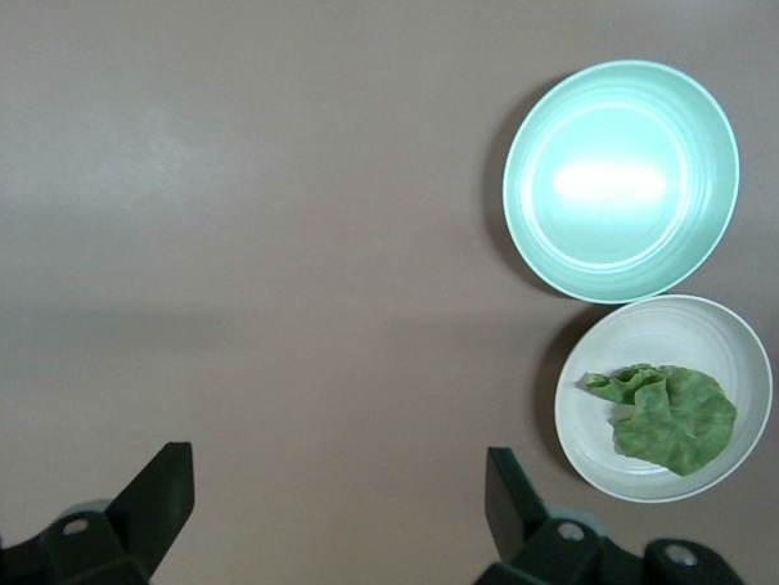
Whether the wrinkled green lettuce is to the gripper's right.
Yes.
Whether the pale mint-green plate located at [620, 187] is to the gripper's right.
Yes.
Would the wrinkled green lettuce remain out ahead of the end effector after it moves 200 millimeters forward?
Yes.
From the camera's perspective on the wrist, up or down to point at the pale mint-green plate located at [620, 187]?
Up.
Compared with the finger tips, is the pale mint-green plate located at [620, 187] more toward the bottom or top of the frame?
Top.
